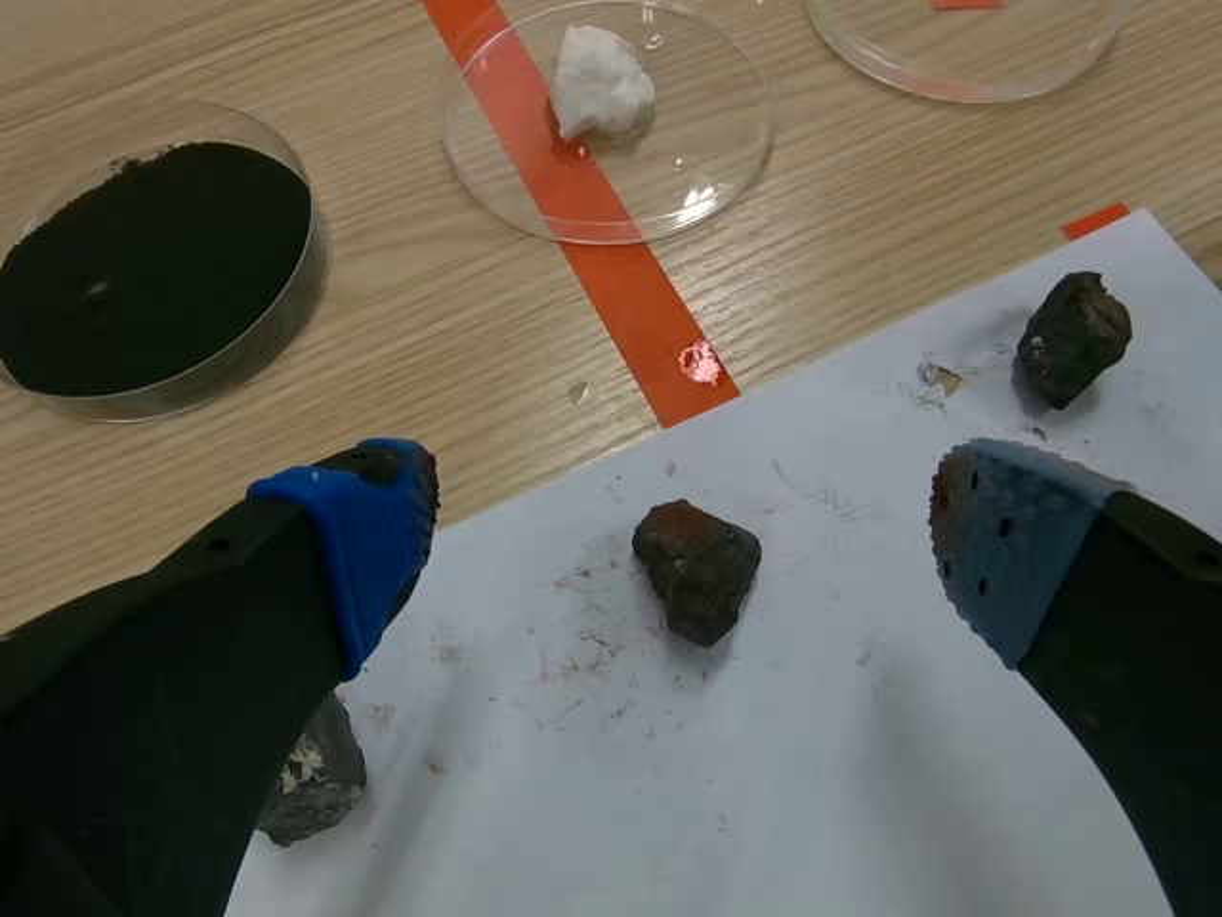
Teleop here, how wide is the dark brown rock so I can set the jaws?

1.0 inches

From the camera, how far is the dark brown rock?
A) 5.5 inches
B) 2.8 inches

A)

